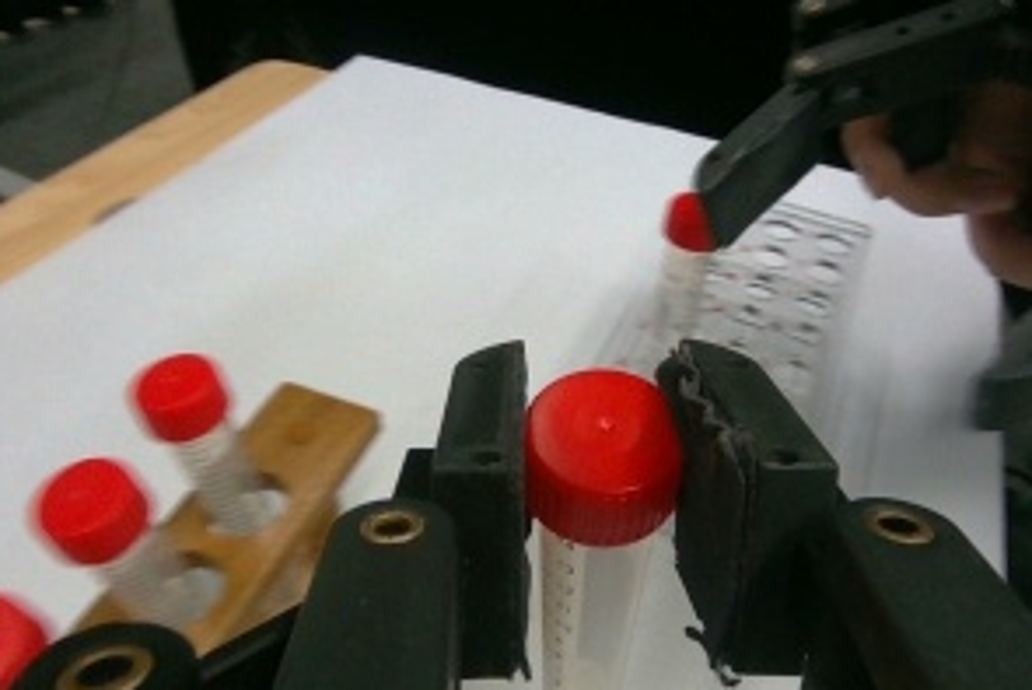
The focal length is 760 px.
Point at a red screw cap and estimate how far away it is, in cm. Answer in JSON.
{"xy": [180, 394], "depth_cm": 17.5}
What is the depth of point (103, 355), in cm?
36.9
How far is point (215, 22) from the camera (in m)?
1.39
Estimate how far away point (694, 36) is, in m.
0.94
